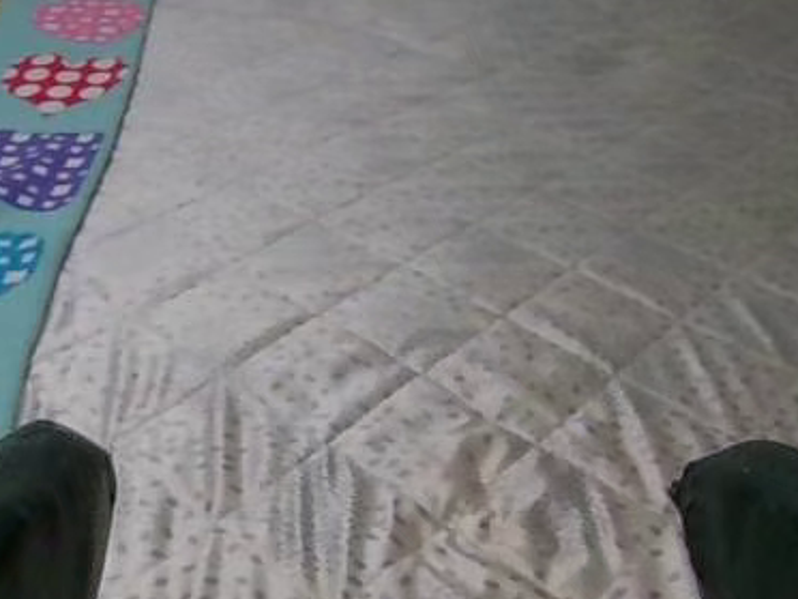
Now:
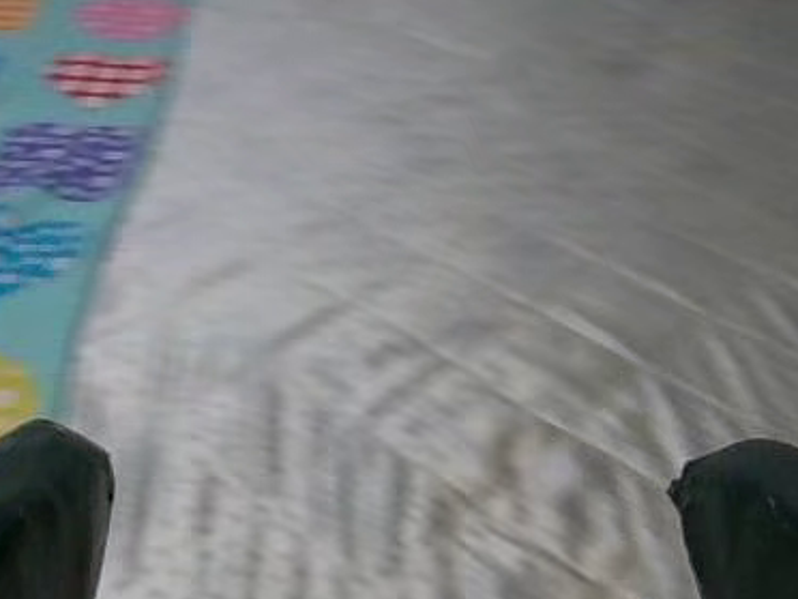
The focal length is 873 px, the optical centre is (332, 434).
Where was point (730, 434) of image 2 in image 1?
[698, 442]
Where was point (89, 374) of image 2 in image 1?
[42, 393]
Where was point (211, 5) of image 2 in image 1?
[174, 4]
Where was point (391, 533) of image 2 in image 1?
[353, 554]
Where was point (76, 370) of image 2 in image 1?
[28, 389]
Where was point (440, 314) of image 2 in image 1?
[405, 323]
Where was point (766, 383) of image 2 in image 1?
[736, 388]
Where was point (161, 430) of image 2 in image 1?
[118, 450]
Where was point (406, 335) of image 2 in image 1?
[371, 346]
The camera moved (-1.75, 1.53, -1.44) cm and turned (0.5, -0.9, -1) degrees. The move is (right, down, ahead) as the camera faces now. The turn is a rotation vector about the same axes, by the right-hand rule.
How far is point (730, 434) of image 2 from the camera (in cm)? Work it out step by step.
In image 1: (698, 442)
Lens distortion: small
Corrected for the turn = (698, 442) rotated by (-0.5, 0.9, 1) degrees = (714, 456)
Disparity in y = 456 - 434 = 22 px
Pixels from centre = 456 - 434 = 22 px
Depth = (focal length × move down - pixels from centre × move ahead) / disparity = (873 × 1.53 - 22 × (-1.44)) / 22 = (1335.69 - (-31.68)) / 22 = 1367.37 / 22 = 62.2 cm
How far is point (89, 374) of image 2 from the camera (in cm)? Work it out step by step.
In image 1: (42, 393)
Lens distortion: small
Corrected for the turn = (42, 393) rotated by (-0.5, 0.9, 1) degrees = (58, 396)
Disparity in x = 58 - 89 = -31 px
Pixels from centre = 58 - 332 = -274 px
Depth = (focal length × move right - pixels from centre × move ahead) / disparity = (873 × (-1.75) - (-274) × (-1.44)) / (-31) = (-1527.75 - 394.56) / (-31) = -1922.31 / (-31) = 62.0 cm
